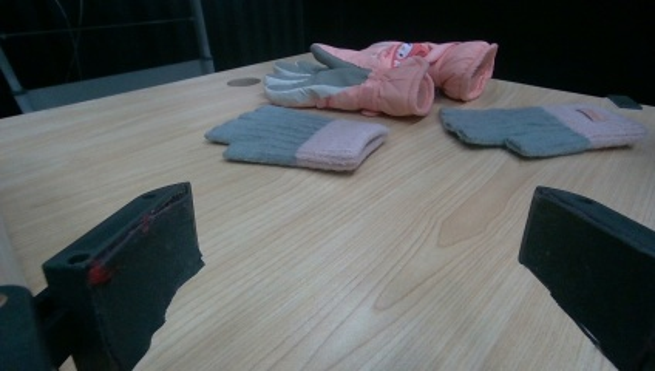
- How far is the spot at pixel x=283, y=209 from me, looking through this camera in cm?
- 22.6 centimetres
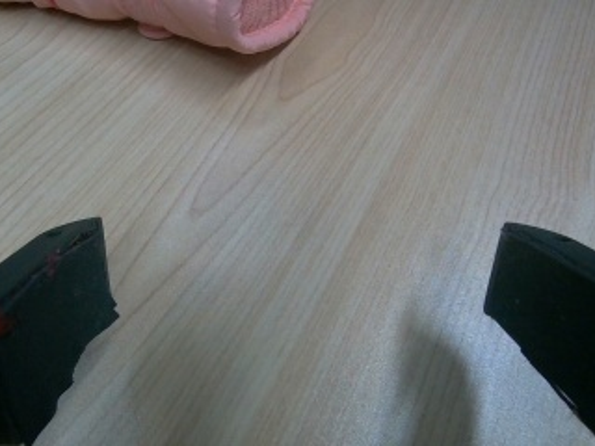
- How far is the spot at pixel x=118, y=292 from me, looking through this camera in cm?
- 11.2 centimetres
